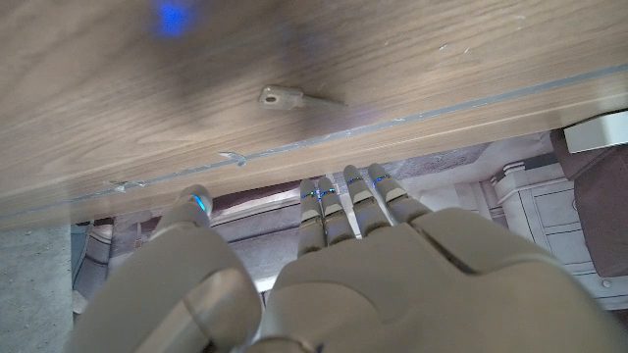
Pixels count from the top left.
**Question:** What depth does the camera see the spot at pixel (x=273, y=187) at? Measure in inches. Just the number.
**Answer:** 21.0

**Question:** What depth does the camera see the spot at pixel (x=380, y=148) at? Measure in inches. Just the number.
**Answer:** 12.9

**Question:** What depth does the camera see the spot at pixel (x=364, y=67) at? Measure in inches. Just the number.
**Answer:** 4.7

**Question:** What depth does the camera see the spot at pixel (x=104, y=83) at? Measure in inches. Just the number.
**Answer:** 4.0

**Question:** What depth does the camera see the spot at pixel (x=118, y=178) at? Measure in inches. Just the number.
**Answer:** 10.2

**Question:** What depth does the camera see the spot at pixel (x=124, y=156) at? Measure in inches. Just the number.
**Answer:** 7.6

